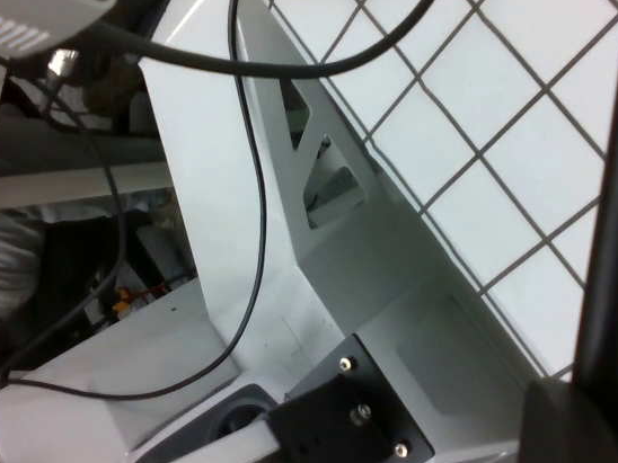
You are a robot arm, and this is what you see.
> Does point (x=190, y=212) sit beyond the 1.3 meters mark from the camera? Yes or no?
no
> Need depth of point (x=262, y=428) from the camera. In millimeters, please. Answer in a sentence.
Point (x=262, y=428) appears at a camera distance of 324 millimeters.
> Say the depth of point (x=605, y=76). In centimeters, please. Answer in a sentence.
The z-distance from the camera to point (x=605, y=76) is 27.1 centimeters.
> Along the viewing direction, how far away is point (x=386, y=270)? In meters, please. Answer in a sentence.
Point (x=386, y=270) is at a depth of 0.564 meters.
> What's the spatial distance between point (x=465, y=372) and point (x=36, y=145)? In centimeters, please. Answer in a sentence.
Going straight from point (x=465, y=372) to point (x=36, y=145) covers 78.5 centimeters.
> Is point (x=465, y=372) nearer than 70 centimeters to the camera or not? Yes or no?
yes
